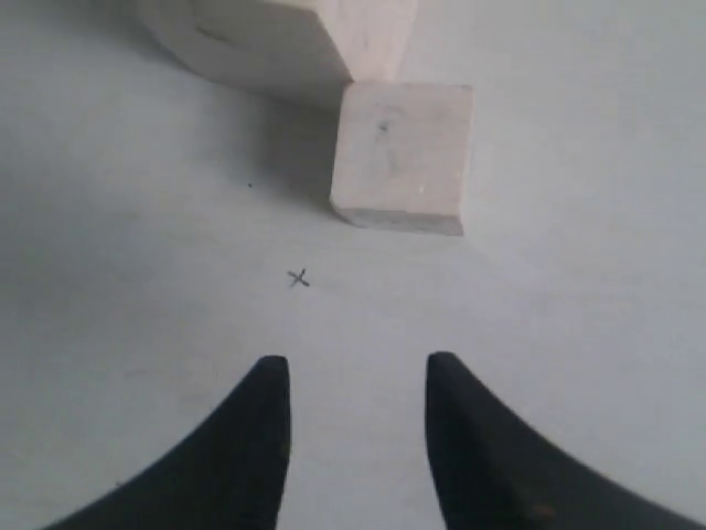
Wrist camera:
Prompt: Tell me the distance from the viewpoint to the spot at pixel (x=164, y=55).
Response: 23.8 centimetres

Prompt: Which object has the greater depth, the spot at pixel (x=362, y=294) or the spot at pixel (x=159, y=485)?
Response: the spot at pixel (x=362, y=294)

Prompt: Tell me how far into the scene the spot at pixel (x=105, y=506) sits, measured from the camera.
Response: 6.6 centimetres

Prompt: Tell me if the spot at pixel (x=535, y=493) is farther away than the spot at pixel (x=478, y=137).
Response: no

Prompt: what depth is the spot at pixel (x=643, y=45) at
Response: 18.7 centimetres

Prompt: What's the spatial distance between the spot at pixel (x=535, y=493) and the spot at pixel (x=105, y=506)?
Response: 5.2 centimetres

